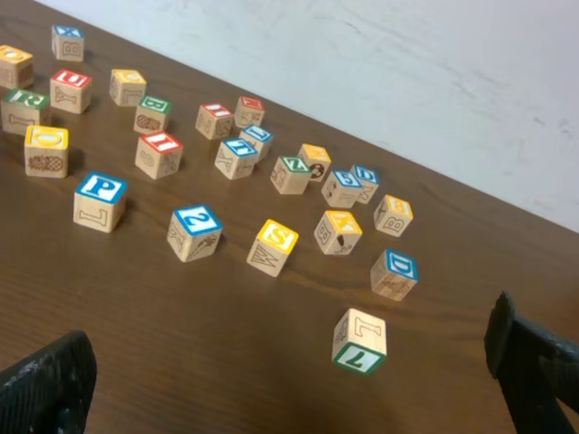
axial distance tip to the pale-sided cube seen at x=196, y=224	0.196 meters
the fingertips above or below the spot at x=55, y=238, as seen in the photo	below
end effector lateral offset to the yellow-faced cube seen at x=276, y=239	left 0.006 meters
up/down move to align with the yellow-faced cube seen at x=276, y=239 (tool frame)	down 0.079 meters
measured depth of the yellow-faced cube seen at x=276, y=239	0.319 meters
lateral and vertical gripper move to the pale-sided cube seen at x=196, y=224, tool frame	left 0.067 meters; down 0.059 meters
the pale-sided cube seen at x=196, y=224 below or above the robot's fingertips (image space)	above
